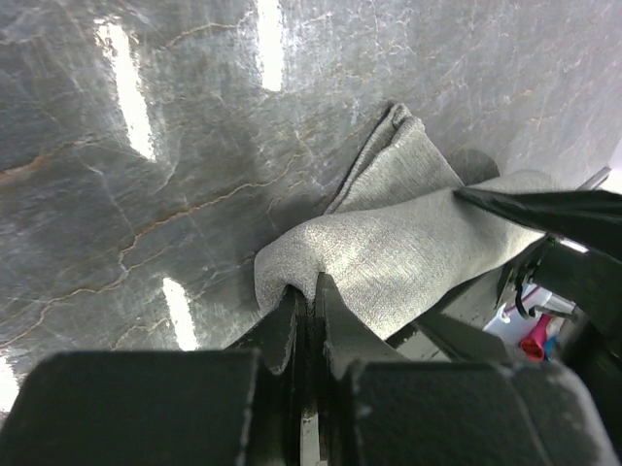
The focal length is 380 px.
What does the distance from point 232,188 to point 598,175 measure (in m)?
0.69

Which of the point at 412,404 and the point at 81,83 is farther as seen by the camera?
the point at 81,83

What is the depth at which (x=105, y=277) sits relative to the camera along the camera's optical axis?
114mm

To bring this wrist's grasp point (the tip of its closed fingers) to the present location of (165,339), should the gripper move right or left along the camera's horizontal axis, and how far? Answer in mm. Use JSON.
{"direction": "left", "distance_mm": 54}

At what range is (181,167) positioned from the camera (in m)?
0.12

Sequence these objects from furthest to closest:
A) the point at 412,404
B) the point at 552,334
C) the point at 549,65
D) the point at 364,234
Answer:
1. the point at 552,334
2. the point at 549,65
3. the point at 364,234
4. the point at 412,404

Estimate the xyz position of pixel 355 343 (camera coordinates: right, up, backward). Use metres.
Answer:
(0.008, -0.023, -0.081)

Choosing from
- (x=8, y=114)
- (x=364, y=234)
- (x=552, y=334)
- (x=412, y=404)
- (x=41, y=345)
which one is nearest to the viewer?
(x=412, y=404)

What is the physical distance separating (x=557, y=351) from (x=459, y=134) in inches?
5.38

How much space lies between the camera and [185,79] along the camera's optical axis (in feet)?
0.34

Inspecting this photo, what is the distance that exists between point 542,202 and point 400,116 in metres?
0.09

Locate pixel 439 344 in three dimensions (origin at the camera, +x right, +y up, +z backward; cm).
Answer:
(7.0, -6.2, -21.6)

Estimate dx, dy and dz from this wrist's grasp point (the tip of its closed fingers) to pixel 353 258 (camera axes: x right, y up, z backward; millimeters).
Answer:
(17, 9, -9)

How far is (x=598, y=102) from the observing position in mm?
411

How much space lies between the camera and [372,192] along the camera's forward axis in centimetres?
18.4

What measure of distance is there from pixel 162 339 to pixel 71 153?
0.07m

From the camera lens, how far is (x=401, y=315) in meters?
0.18

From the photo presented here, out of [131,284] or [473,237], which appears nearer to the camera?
[131,284]

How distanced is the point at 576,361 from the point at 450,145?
0.14 metres

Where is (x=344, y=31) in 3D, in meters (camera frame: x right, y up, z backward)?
(0.010, 0.072, -0.135)

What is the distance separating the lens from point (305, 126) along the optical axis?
0.14 meters

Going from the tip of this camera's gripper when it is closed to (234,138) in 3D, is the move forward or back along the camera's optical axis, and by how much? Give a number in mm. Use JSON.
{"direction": "back", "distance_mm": 26}

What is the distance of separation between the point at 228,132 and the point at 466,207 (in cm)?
15.1

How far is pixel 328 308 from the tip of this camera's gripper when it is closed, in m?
0.04

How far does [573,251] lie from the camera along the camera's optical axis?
46.5 centimetres

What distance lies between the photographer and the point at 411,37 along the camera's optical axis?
0.16m

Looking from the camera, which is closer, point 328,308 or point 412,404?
point 412,404
